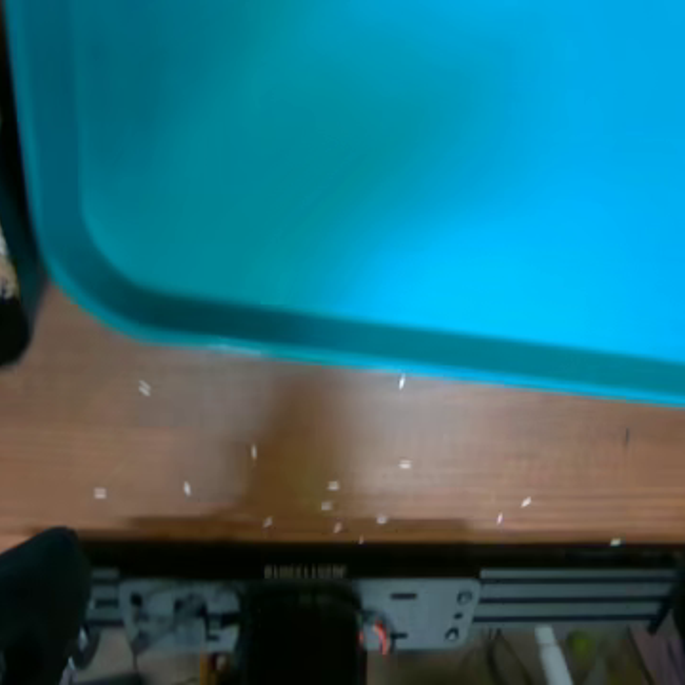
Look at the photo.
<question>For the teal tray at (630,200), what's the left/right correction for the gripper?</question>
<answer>Estimate: 99 mm right.</answer>
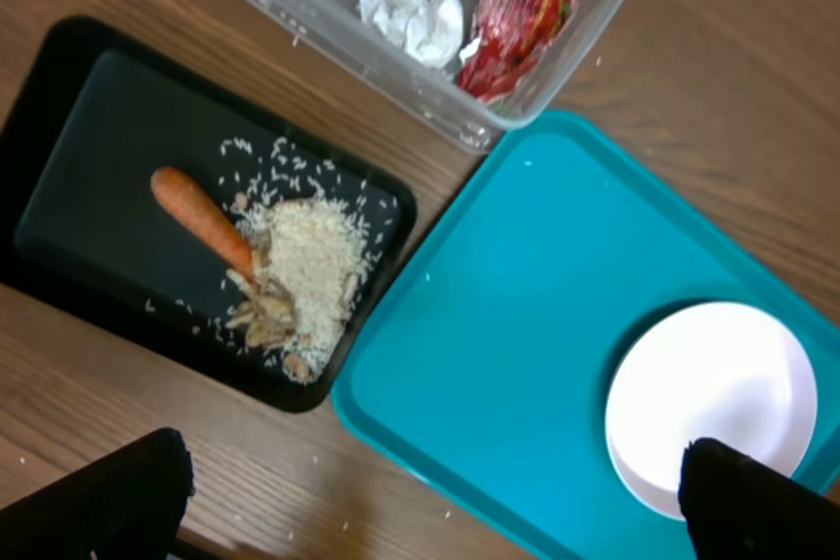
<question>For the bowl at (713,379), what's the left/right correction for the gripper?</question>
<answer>Estimate: 233 mm right.</answer>
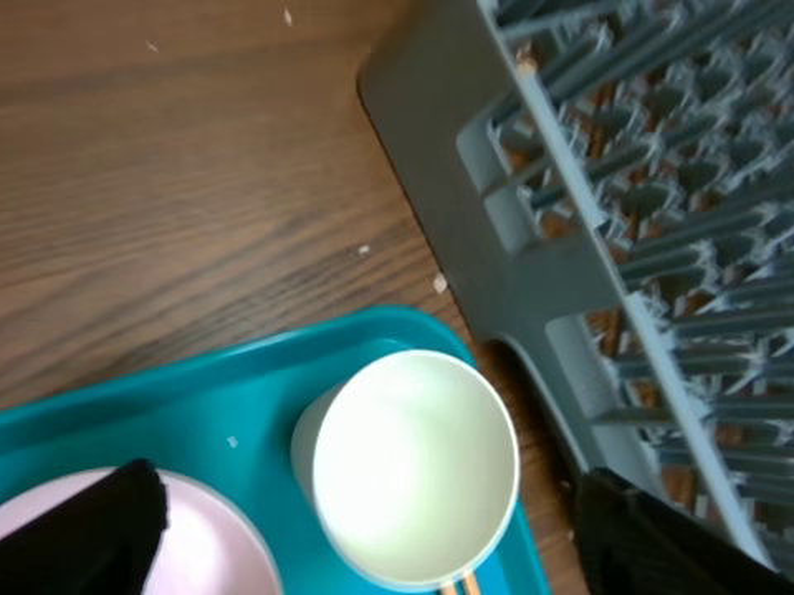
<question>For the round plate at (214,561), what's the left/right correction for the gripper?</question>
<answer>Estimate: 59 mm left.</answer>
